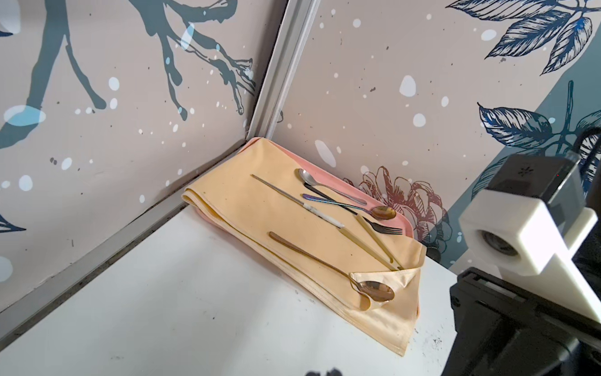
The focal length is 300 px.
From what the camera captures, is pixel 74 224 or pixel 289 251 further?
pixel 289 251

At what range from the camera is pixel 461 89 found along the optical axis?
523 millimetres

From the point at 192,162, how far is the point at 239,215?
135 mm

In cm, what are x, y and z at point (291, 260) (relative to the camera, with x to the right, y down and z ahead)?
(-1.2, 9.9, 43.7)

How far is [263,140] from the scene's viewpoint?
0.64 m

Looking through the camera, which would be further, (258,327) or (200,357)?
(258,327)

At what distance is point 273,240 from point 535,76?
0.48 meters

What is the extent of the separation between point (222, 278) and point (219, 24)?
33.4 centimetres

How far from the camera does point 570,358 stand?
0.440 feet

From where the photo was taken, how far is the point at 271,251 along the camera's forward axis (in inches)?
17.05

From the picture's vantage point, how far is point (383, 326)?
1.361ft

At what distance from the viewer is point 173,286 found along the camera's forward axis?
357 mm

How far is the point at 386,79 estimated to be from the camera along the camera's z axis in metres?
0.56

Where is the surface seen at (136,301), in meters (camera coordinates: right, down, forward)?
(-0.176, 0.115, 0.329)

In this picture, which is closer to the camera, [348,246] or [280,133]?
[348,246]

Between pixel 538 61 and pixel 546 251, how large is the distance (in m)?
0.48

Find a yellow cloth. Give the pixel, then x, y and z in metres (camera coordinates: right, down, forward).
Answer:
(245, 200), at (-0.088, 0.020, 0.502)

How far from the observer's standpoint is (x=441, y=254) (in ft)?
2.19
